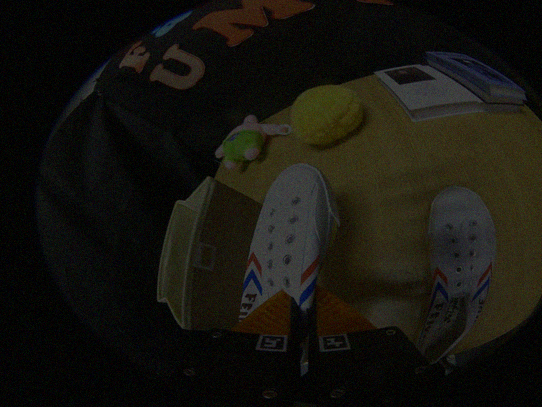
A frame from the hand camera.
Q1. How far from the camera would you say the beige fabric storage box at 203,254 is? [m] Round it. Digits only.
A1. 0.24

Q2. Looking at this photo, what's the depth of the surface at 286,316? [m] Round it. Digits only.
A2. 0.09

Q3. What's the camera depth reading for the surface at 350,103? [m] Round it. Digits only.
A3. 0.27

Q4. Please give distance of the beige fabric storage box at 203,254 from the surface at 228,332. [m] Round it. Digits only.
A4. 0.19

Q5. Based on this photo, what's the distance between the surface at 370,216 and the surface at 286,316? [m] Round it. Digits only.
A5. 0.21

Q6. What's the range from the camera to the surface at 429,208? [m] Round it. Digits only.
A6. 0.18

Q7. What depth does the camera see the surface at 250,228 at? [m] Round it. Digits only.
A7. 0.32

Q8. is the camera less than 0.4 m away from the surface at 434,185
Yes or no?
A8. yes

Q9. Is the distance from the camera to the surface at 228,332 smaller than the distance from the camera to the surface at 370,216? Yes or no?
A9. yes

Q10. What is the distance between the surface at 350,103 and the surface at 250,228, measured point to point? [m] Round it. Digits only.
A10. 0.32

